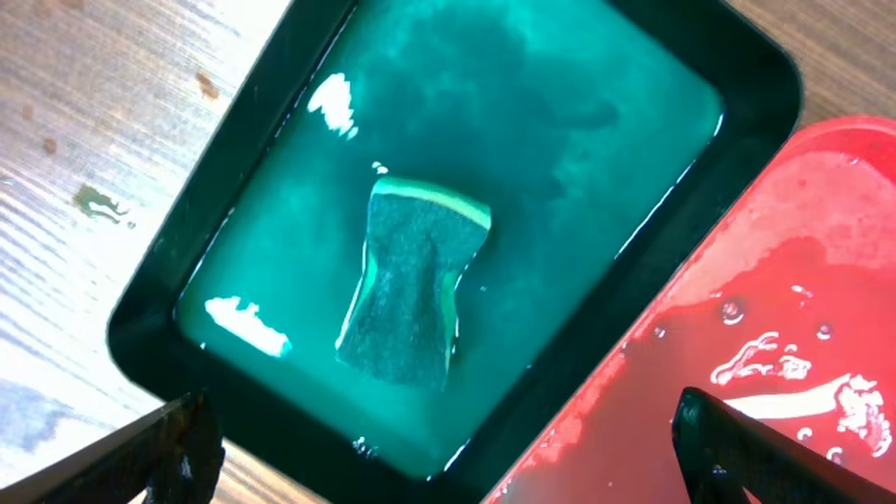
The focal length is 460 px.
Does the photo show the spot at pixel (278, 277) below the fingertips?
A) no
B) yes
A) no
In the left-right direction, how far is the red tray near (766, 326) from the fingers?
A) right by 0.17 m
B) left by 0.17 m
A) right by 0.17 m
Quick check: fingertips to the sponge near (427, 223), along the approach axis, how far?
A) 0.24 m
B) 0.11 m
B) 0.11 m
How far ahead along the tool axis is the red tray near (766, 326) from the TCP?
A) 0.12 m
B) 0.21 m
A) 0.12 m
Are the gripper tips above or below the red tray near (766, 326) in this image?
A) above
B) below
B) below
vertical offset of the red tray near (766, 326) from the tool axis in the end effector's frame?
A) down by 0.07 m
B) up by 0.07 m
A) down by 0.07 m
